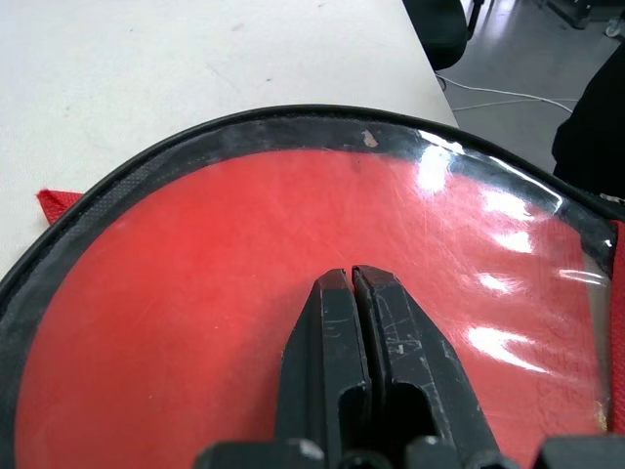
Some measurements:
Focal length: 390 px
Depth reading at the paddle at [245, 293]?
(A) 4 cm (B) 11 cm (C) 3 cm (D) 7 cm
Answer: B
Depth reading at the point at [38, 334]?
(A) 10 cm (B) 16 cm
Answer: A
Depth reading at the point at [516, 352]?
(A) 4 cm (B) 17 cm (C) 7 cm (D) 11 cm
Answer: D
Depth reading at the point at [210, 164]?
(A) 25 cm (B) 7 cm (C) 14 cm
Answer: C
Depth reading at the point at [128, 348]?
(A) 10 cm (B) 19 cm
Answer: A
